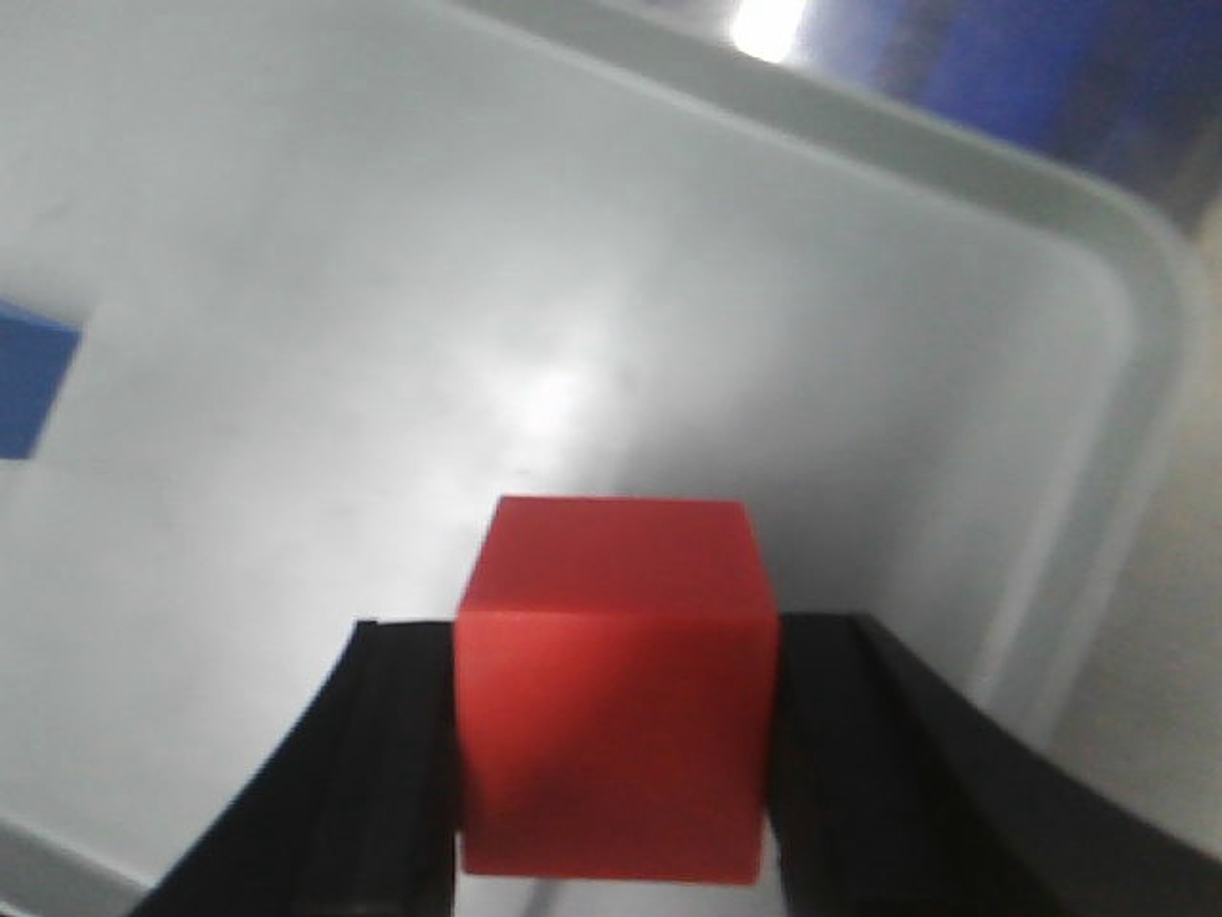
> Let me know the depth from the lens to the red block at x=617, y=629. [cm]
9.9
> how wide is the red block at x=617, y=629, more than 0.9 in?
Yes.
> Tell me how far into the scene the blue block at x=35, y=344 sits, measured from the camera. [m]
0.221
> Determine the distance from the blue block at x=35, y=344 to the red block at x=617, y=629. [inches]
7.3
